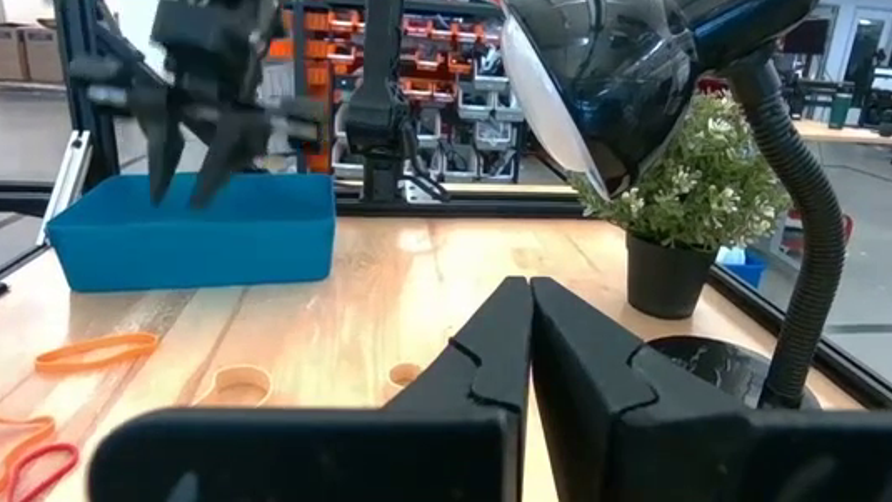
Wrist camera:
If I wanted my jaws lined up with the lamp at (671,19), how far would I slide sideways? Right 8.8 centimeters.
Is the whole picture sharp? No, the dark robot arm at the upper left is blurry, while much of the rest is clearer.
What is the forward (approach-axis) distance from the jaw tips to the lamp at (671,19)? Around 18.9 centimeters.
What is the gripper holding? The gripper in the foreground isn't holding anything; its fingers look closed and empty.
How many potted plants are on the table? There is one potted plant on the table.
